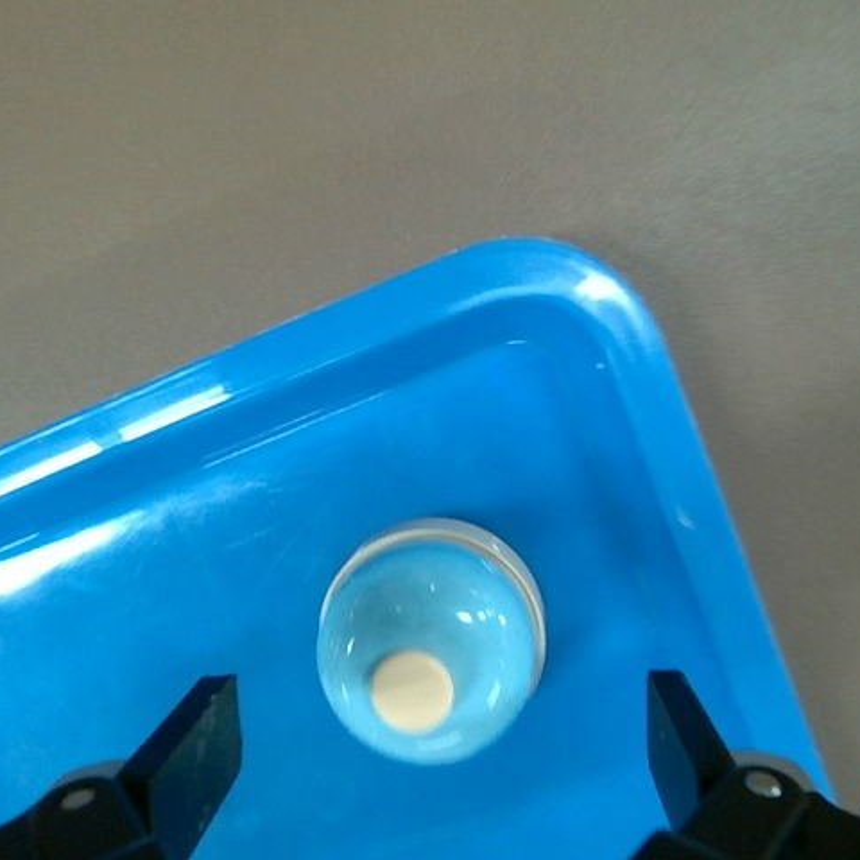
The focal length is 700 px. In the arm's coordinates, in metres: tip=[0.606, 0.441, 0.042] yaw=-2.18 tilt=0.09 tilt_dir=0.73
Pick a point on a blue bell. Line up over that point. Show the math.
Blue bell: pixel (430, 663)
Spot straight below the gripper: (443, 679)
Error right in the image ~ -0.003 m
Error up in the image ~ 0.004 m
Image right, in the arm's axes = (cos(yaw), sin(yaw)) = (cos(-2.18), sin(-2.18)) = (-0.572, -0.820)
Image up, in the arm's axes = (-sin(yaw), cos(yaw)) = (0.820, -0.572)
Move = error right * image right + error up * image up = -0.003 * (-0.572, -0.820) + 0.004 * (0.820, -0.572) = (0.005, 0.000) m
Target = tip + move = (0.606, 0.441) + (0.005, 0.000) = (0.611, 0.441) m
Distance to move = sqrt(0.005**2 + 0.000**2) = 0.005 m
Lined up before the move (within 0.02 m)? 0.005 < 0.02, so yes
